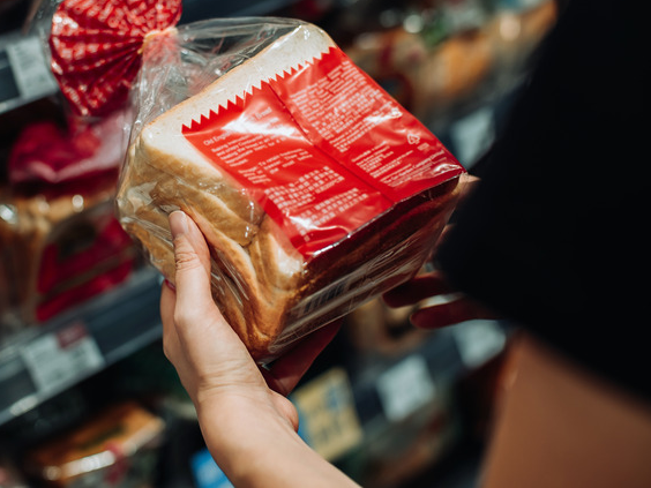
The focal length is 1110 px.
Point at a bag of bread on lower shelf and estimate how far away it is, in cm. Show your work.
Location: (36, 217)
Endpoints: (20, 325), (45, 111)
Size in pixels = √((45 - 20)² + (325 - 111)²) = 215 px
Physical size ≈ 16.1 cm
Distance from the camera = focal length · physical size / size in pixels = 1110 · 16.1 / 215 = 83.1 cm
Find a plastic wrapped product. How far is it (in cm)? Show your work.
Location: (284, 179)
Endpoints: (146, 61), (406, 278)
Size in pixels = √((406 - 146)² + (278 - 61)²) = 339 px
Physical size ≈ 18.0 cm
Distance from the camera = focal length · physical size / size in pixels = 1110 · 18.0 / 339 = 58.9 cm
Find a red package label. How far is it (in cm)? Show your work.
Location: (323, 149)
Endpoints: (182, 130), (462, 170)
Size in pixels = √((462 - 182)² + (170 - 130)²) = 283 px
Physical size ≈ 15.0 cm
Distance from the camera = focal length · physical size / size in pixels = 1110 · 15.0 / 283 = 58.8 cm
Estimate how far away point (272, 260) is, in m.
0.56
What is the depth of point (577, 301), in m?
0.45
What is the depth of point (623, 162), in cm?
43.7
